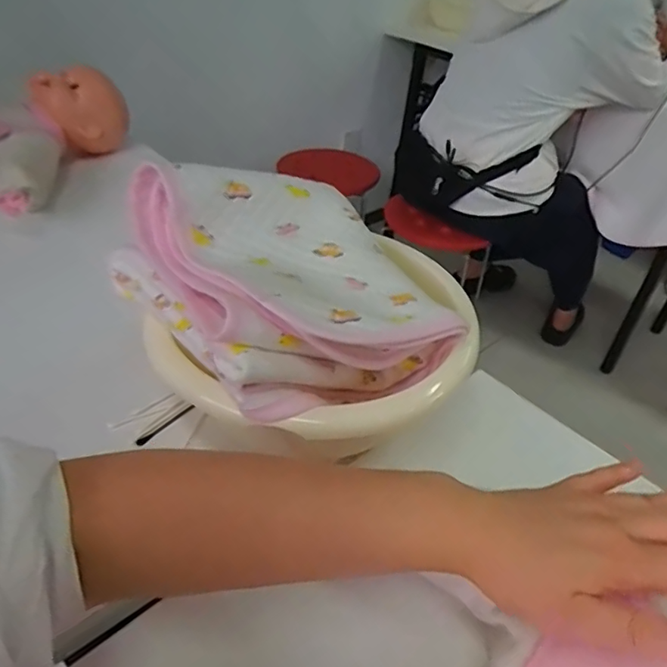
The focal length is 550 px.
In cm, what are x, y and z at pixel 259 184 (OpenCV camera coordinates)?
(-5.5, -11.0, 40.6)

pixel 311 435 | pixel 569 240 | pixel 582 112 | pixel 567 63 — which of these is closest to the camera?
pixel 311 435

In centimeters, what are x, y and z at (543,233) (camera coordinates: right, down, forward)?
(59.2, -28.3, 155.4)

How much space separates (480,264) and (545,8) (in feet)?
2.330

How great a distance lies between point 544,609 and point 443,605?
106mm

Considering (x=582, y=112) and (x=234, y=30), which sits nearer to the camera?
(x=234, y=30)

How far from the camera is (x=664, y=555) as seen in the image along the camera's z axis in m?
0.259

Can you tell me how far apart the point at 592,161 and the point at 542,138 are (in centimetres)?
21.8

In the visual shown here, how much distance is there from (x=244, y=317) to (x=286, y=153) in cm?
139.7

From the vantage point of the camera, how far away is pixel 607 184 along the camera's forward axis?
1392mm

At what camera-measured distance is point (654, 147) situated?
1.297 metres

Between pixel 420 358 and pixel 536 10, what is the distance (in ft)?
3.397

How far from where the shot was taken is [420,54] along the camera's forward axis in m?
1.766

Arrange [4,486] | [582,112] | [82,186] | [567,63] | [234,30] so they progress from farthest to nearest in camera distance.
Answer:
[582,112] → [567,63] → [234,30] → [82,186] → [4,486]

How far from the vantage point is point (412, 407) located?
1.183 feet

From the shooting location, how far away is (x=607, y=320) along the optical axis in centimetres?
166.6

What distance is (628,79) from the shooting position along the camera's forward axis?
46.32 inches

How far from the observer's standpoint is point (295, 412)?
0.337 metres

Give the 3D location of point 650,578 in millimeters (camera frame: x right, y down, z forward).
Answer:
(146, 113, 254)

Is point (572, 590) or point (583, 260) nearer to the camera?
point (572, 590)

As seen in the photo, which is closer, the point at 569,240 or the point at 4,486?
the point at 4,486

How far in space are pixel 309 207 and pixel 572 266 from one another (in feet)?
4.565

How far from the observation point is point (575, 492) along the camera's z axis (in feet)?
0.984
